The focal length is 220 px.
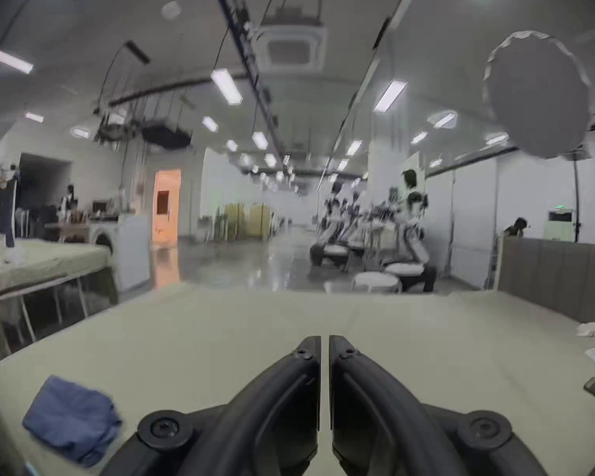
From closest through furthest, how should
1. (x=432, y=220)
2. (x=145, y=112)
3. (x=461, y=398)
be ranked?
(x=461, y=398) → (x=432, y=220) → (x=145, y=112)

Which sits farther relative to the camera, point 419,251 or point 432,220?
point 432,220

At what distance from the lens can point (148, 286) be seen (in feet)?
7.895

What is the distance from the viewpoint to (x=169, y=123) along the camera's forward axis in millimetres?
5207

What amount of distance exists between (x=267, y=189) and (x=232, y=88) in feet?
13.544

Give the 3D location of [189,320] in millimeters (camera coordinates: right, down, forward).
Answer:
(-394, 293, 712)

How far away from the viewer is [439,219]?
3280 millimetres

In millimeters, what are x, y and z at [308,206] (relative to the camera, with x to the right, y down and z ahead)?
(372, -1078, 7542)

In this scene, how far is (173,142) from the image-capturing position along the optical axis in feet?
19.785

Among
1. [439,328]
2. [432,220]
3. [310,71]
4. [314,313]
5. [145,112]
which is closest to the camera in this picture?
[439,328]

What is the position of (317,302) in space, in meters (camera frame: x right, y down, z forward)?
(0.088, 0.300, 0.998)

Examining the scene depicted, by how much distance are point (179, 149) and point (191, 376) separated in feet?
25.508

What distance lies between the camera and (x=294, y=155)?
24.510 ft

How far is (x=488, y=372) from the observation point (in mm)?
368

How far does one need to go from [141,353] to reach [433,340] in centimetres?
89.7

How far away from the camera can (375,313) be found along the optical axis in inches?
34.25

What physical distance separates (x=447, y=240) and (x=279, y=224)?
217.56 inches

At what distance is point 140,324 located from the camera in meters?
0.612

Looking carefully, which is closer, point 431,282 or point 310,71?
point 431,282

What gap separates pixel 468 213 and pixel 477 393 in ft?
9.982

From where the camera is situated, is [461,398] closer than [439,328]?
Yes

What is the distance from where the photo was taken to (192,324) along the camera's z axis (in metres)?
0.685

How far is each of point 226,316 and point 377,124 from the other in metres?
6.482
